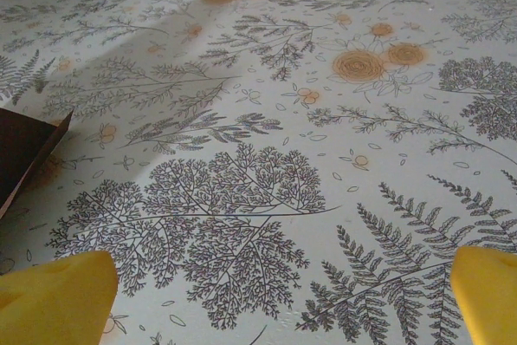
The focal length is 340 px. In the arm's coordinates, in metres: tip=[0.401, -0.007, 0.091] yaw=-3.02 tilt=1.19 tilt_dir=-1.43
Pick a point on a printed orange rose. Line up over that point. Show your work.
Printed orange rose: pixel (355, 66)
Where the gripper would land: (295, 334)
Error right in the image ≈ 0.057 m
Error up in the image ≈ 0.186 m
Image right, in the arm's axes = (cos(yaw), sin(yaw)) = (cos(-3.02), sin(-3.02)) = (-0.993, -0.121)
Image up, in the arm's axes = (-sin(yaw), cos(yaw)) = (0.121, -0.993)
Move = error right × image right + error up × image up = 0.057 × (-0.993, -0.121) + 0.186 × (0.121, -0.993) = (-0.034, -0.192) m
Goal = tip + move = (0.401, -0.007) + (-0.034, -0.192) = (0.367, -0.199) m
Length of the move = √((-0.034)² + (-0.192)²) = 0.195 m
Lined up to begin with (within 0.02 m)? 0.195 ≥ 0.02, so no
